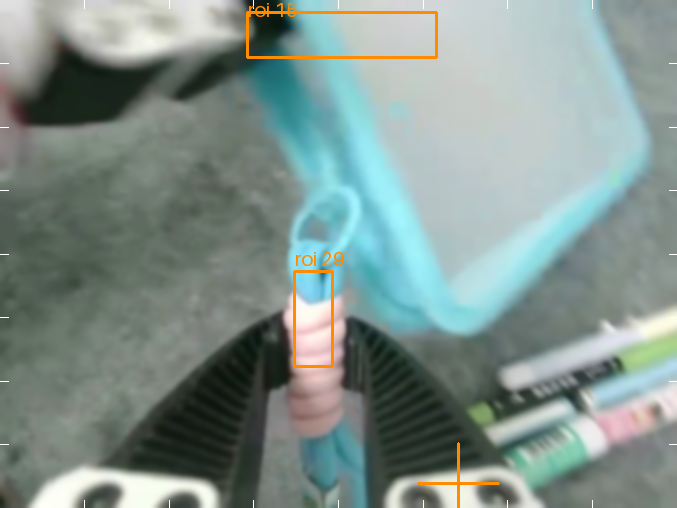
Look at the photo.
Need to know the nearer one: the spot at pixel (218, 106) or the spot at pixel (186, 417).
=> spot at pixel (186, 417)
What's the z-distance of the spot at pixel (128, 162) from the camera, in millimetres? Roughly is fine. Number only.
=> 228
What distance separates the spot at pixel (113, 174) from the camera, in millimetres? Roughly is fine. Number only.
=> 226
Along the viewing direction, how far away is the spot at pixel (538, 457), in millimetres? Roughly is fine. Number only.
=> 233
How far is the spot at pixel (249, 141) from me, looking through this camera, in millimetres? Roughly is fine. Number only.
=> 240
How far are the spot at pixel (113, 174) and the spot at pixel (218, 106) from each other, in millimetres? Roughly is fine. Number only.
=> 60
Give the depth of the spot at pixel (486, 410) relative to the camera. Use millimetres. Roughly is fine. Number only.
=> 241
